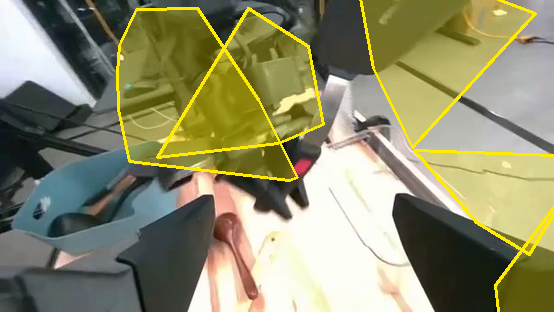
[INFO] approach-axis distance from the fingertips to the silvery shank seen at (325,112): 125 mm
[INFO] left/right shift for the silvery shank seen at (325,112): right 23 mm
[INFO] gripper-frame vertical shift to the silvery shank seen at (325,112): up 10 mm
